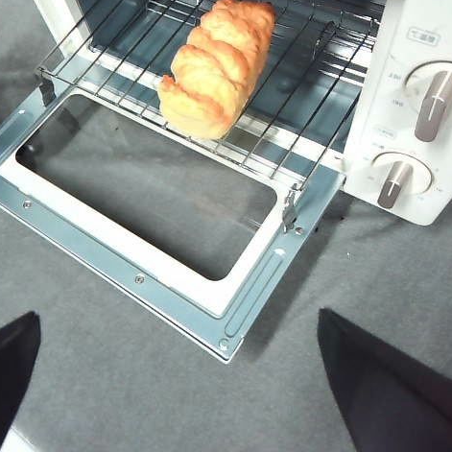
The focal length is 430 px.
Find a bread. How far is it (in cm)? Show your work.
Pixel: (216, 68)
Opposite edges: (185, 45), (254, 84)
Size in pixels = sqrt((254 - 185)^2 + (84 - 45)^2) = 79 px
True size ≈ 5.5 cm
Distance = focal length * true size / size in pixels = 430 * 5.5 / 79 = 29.9 cm
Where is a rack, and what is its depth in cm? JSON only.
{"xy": [125, 38], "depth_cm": 43.1}
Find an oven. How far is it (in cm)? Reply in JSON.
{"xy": [361, 107], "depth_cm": 25.5}
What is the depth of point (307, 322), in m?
0.325
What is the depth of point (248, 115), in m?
0.352
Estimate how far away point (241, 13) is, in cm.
30.0
